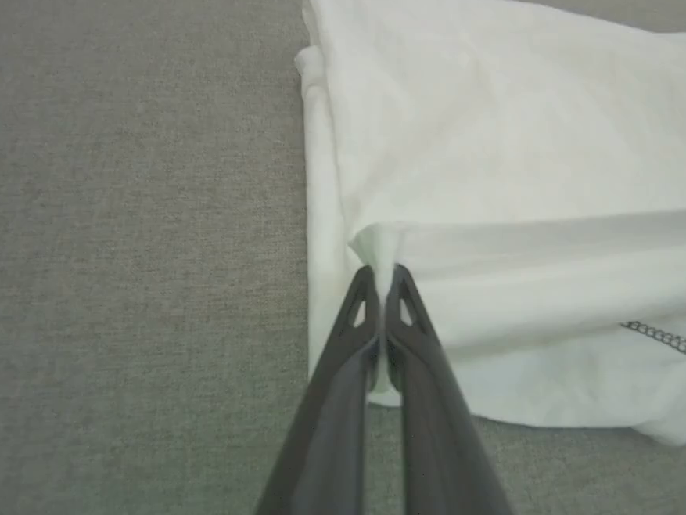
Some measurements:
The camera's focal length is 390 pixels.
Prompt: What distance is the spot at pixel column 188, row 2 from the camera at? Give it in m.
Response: ~0.248 metres.

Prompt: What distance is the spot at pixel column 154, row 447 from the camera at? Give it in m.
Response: ~0.125 metres.

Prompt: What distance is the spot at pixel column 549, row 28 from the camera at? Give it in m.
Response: ~0.212 metres.

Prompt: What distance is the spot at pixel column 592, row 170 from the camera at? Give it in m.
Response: ~0.175 metres.

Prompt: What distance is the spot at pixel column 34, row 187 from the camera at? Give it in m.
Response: ~0.168 metres.

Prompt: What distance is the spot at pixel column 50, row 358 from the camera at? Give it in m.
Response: ~0.136 metres.

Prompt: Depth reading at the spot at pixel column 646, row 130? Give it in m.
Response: ~0.188 metres.

